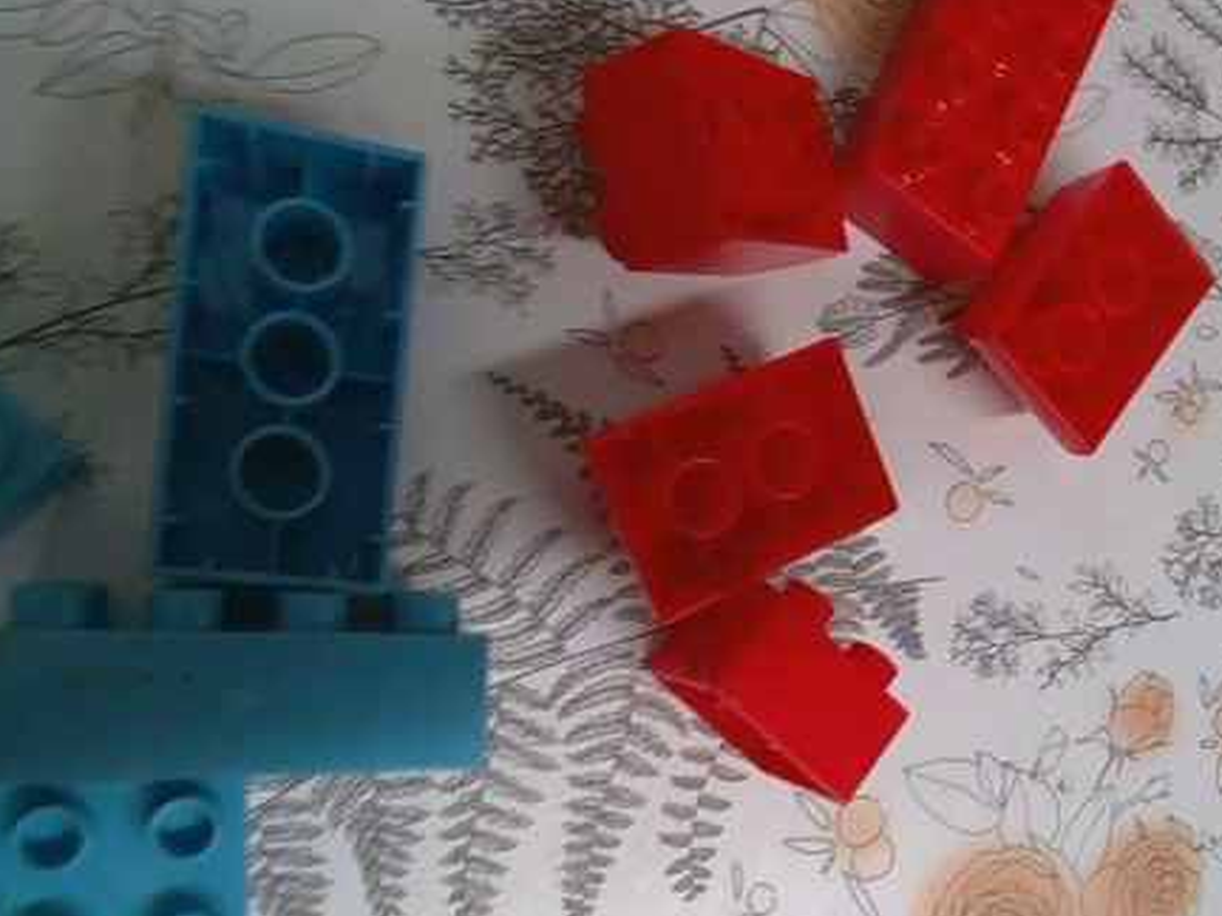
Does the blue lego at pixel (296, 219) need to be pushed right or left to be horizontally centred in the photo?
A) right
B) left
A
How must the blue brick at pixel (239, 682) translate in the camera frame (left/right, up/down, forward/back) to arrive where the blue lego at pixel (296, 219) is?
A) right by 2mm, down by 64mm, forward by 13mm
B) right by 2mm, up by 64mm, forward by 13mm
B
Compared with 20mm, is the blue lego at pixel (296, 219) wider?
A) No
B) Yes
B
